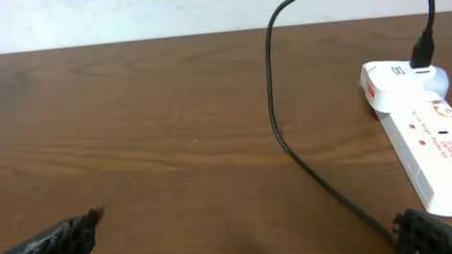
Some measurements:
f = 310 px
- left-right and up-down from the gripper's centerline to the black plug: Right: 7 in, up: 1 in
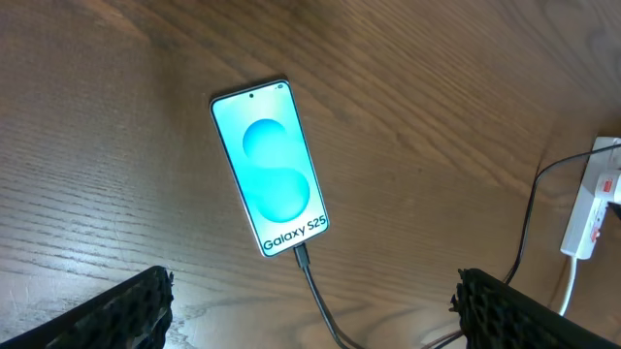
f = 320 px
- left-right and up-down from the gripper's centerline to the phone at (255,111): Left: 2 in, up: 0 in
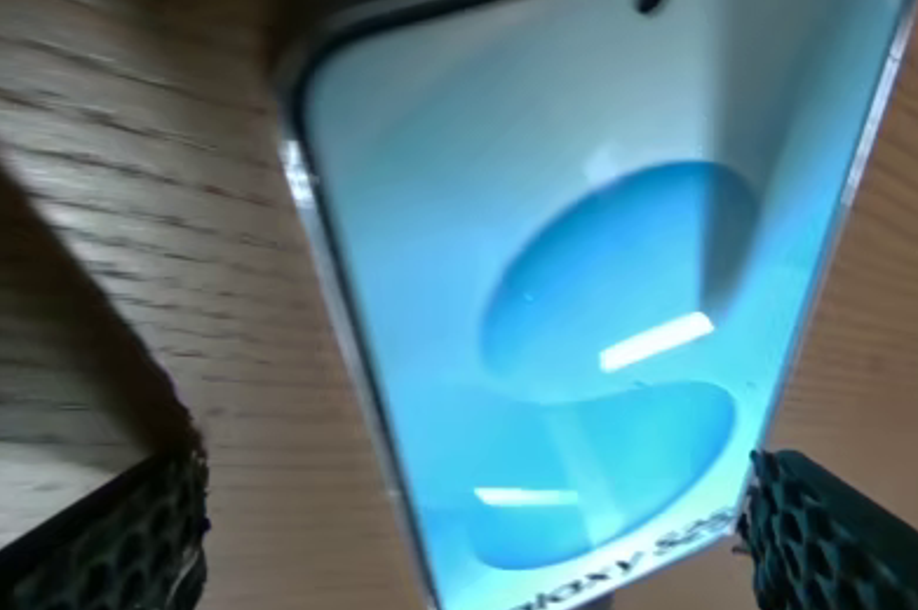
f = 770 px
- left-right and up-down from the gripper's centerline to the phone: Right: 0 in, up: 2 in
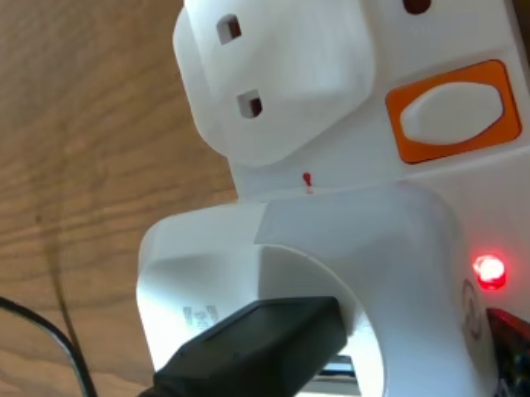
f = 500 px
- left-right and up-down from the gripper's centerline to the red light at (489,266): Right: 2 in, up: 1 in
